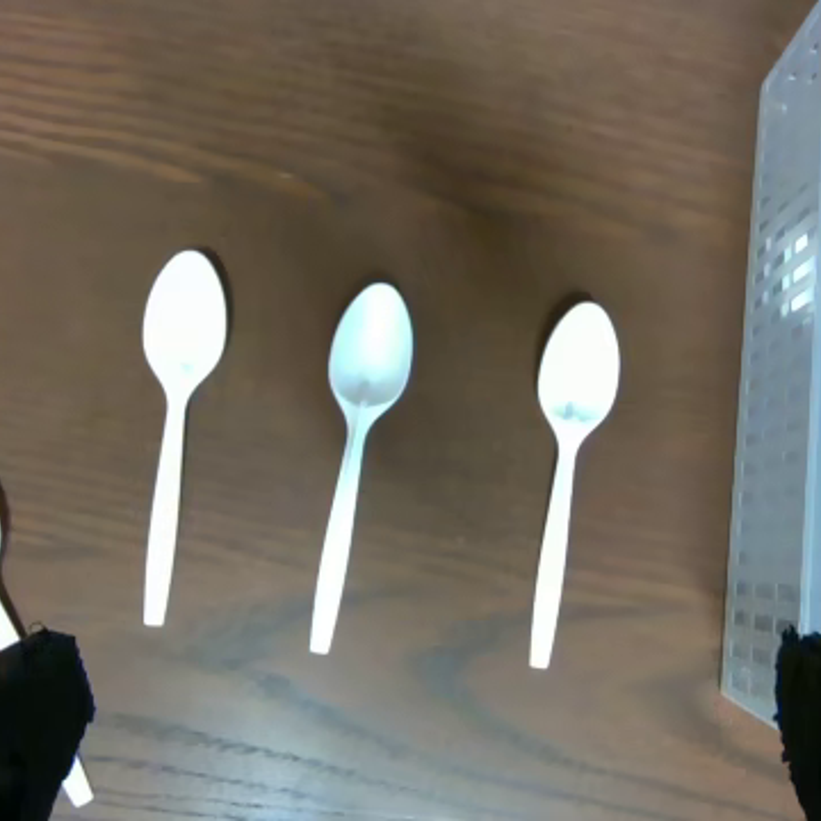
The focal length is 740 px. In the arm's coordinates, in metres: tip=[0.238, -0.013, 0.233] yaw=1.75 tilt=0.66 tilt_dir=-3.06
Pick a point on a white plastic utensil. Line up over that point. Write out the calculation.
White plastic utensil: pixel (368, 368)
Spot straight below the gripper: (375, 593)
Gap right in the picture ≈ -0.006 m
Gap up in the picture ≈ 0.101 m
Picture right, in the arm's axes = (cos(yaw), sin(yaw)) = (cos(1.75), sin(1.75)) = (-0.178, 0.984)
Picture up, in the arm's axes = (-sin(yaw), cos(yaw)) = (-0.984, -0.178)
Move = gap right × picture right + gap up × picture up = -0.006 × (-0.178, 0.984) + 0.101 × (-0.984, -0.178) = (-0.098, -0.024) m
Goal = tip + move = (0.238, -0.013) + (-0.098, -0.024) = (0.140, -0.037) m
Distance to move = √((-0.098)² + (-0.024)²) = 0.101 m
Lined up to begin with (within 0.02 m)? 0.101 ≥ 0.02, so no
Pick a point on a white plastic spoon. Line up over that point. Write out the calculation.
White plastic spoon: pixel (582, 352)
Spot straight below the gripper: (375, 593)
Gap right in the picture ≈ 0.093 m
Gap up in the picture ≈ 0.111 m
Picture right, in the arm's axes = (cos(yaw), sin(yaw)) = (cos(1.75), sin(1.75)) = (-0.178, 0.984)
Picture up, in the arm's axes = (-sin(yaw), cos(yaw)) = (-0.984, -0.178)
Move = gap right × picture right + gap up × picture up = 0.093 × (-0.178, 0.984) + 0.111 × (-0.984, -0.178) = (-0.126, 0.072) m
Goal = tip + move = (0.238, -0.013) + (-0.126, 0.072) = (0.112, 0.059) m
Distance to move = √((-0.126)² + 0.072²) = 0.145 m
Lined up to begin with (within 0.02 m)? 0.145 ≥ 0.02, so no
